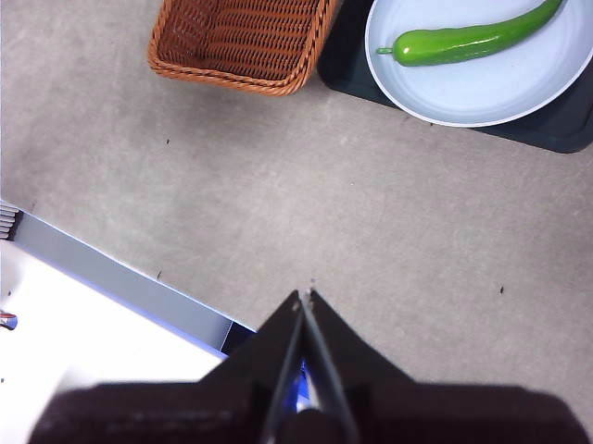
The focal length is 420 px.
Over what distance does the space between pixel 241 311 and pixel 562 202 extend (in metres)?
0.31

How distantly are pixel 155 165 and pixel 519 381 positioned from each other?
428 mm

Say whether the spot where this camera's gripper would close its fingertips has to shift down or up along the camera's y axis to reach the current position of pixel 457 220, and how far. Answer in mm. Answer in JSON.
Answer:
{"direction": "up", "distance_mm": 30}

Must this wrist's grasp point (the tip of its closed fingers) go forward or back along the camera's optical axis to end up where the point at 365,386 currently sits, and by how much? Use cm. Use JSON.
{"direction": "back", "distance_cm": 6.1}

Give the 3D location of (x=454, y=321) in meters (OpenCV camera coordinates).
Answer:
(0.130, 0.087, 0.363)

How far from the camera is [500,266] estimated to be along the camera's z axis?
1.180 feet

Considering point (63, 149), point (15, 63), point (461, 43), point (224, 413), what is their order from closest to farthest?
point (224, 413)
point (461, 43)
point (63, 149)
point (15, 63)

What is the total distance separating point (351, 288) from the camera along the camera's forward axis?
39.5 centimetres

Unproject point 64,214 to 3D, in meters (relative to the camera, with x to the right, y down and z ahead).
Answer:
(-0.296, -0.008, 0.519)

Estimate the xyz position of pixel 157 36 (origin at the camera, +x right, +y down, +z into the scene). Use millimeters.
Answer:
(-142, -179, 407)

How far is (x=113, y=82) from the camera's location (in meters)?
0.53

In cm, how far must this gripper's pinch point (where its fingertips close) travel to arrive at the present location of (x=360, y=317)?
27.6

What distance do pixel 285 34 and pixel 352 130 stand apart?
130 millimetres

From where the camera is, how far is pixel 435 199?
1.269ft

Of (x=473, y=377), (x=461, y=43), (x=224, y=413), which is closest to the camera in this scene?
(x=224, y=413)

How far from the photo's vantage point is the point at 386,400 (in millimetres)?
55

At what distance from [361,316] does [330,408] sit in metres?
0.31

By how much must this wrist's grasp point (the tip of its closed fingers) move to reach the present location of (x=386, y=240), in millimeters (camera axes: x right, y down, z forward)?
(77, -11, 271)

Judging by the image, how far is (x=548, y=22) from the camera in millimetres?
375

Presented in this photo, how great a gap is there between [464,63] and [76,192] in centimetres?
46.4

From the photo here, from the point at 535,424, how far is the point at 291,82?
1.184 ft

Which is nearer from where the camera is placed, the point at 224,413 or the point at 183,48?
the point at 224,413

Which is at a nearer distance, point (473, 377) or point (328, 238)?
point (473, 377)

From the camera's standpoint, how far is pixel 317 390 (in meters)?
0.10

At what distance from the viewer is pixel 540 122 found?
36.7 cm

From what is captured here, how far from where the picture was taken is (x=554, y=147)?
0.36 meters

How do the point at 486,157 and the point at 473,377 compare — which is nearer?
the point at 473,377
